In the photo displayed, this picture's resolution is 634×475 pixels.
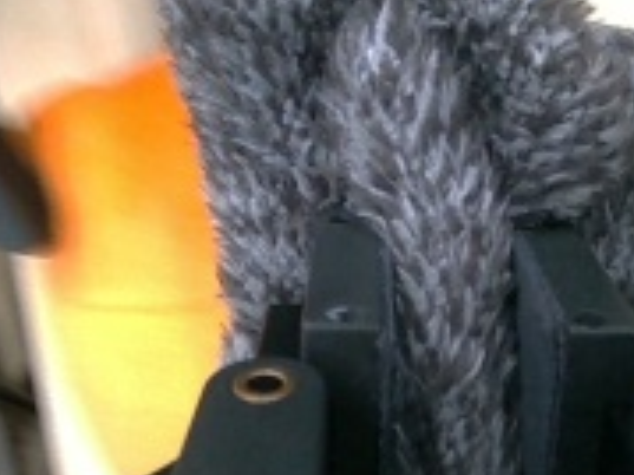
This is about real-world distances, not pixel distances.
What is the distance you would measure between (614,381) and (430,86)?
3.6 cm

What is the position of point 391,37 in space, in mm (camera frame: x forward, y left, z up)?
(84, -8, 22)

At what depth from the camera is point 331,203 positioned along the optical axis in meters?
0.091

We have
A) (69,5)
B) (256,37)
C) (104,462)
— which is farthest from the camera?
(69,5)

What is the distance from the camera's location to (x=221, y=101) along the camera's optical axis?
0.293 ft

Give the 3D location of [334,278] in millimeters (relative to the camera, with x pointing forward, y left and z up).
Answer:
(80, -2, -4)

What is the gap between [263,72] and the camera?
0.088 metres

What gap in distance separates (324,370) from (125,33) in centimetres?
26.1

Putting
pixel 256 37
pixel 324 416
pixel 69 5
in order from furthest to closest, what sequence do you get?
pixel 69 5
pixel 256 37
pixel 324 416

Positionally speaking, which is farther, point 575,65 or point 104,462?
point 104,462

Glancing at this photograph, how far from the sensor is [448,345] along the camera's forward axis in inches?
3.27

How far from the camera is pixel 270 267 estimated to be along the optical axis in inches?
3.71

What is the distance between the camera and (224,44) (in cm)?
8.6

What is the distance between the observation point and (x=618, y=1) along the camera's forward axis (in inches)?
10.52

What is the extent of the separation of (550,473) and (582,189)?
0.104 feet

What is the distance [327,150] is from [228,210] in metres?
0.015

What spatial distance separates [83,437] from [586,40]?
8.22 inches

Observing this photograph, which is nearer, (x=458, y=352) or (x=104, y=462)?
(x=458, y=352)

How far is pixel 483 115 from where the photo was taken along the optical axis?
85 mm

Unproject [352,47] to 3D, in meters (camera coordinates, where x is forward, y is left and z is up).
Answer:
(0.086, -0.004, 0.021)

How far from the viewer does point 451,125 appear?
8.3cm

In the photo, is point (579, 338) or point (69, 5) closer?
point (579, 338)
